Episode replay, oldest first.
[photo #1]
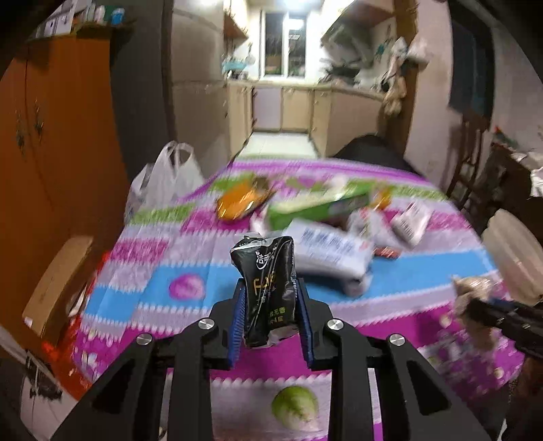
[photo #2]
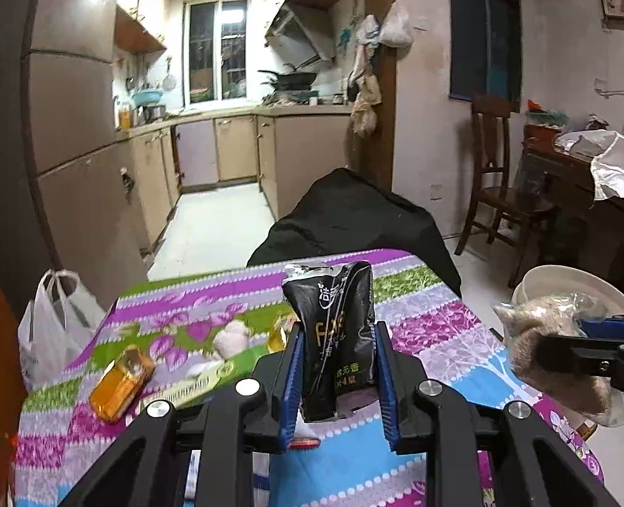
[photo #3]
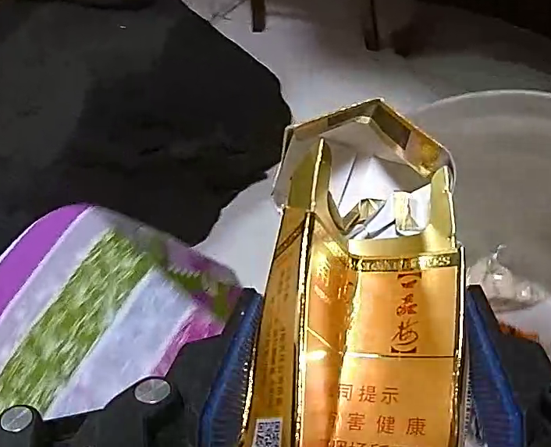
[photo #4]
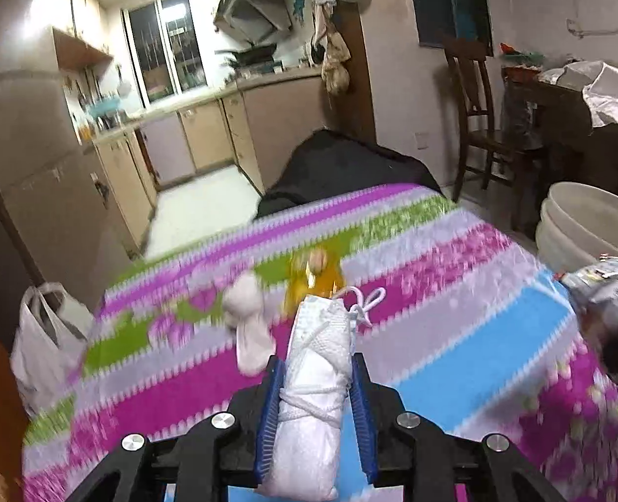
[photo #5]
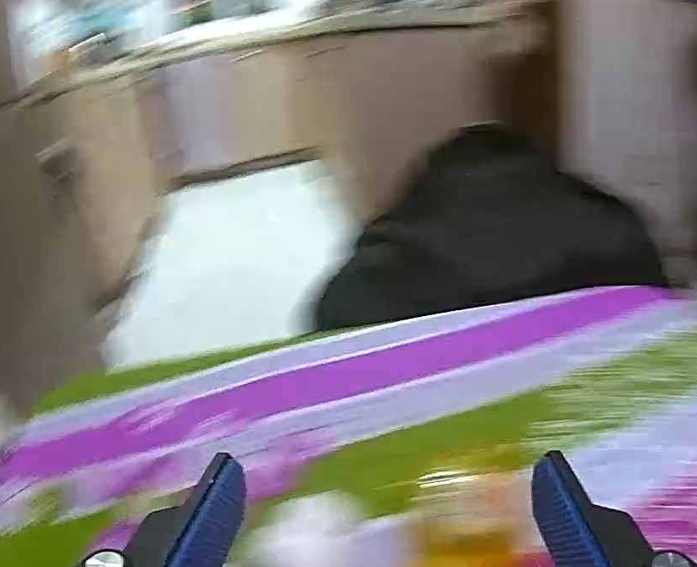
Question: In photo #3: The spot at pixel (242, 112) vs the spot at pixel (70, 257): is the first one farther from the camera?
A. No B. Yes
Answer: B.

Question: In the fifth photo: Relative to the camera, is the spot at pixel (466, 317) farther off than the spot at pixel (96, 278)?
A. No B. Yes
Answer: A.

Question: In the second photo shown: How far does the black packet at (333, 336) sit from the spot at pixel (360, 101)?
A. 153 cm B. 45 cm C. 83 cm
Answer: A.

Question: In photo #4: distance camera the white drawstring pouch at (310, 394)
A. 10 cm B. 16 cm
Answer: A.

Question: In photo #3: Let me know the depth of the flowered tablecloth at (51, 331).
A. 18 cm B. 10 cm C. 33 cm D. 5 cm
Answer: C.

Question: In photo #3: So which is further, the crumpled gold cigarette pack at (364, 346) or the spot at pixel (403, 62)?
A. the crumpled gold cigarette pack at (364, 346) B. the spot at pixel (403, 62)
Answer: B.

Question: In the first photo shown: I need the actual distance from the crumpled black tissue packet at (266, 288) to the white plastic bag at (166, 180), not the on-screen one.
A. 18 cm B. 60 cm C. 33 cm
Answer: B.

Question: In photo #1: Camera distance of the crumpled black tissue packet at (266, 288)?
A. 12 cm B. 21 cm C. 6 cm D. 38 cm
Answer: A.

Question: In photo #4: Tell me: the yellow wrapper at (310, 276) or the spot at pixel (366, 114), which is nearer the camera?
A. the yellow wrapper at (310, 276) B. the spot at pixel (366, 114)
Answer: A.

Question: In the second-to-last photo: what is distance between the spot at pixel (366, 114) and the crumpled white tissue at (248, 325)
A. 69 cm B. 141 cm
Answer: B.

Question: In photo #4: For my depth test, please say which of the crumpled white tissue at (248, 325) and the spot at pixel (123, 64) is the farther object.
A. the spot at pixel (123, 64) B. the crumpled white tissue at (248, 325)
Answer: A.

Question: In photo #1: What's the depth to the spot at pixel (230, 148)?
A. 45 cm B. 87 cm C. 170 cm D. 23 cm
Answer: C.

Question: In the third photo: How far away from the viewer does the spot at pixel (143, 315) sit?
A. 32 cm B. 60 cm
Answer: A.

